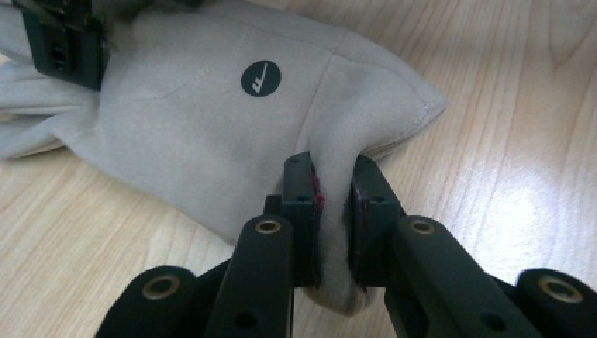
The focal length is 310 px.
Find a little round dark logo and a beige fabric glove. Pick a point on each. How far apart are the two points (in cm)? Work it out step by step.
Little round dark logo: pixel (262, 76), depth ≈ 14.3 cm
Beige fabric glove: pixel (242, 86), depth ≈ 14.3 cm
Difference across the image ≈ 1.0 cm
Depth difference = 14.3 - 14.3 = 0.0 cm
Total distance = √(difference across the image² + depth difference²) = √(1.0² + 0.0²) = 1.0 cm
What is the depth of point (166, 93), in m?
0.149
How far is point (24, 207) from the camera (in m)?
0.157
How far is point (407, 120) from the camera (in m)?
0.104
